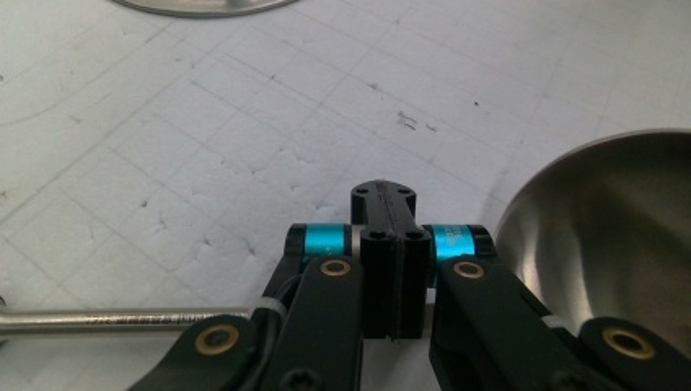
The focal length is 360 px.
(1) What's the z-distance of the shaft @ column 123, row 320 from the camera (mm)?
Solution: 94 mm
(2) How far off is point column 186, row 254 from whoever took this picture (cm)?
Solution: 10.6 cm
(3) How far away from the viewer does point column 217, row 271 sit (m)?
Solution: 0.104 m
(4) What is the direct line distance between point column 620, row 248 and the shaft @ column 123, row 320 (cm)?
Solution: 13.2 cm
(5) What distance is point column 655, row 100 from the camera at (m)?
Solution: 0.145 m
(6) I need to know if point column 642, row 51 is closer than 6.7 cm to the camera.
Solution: nope
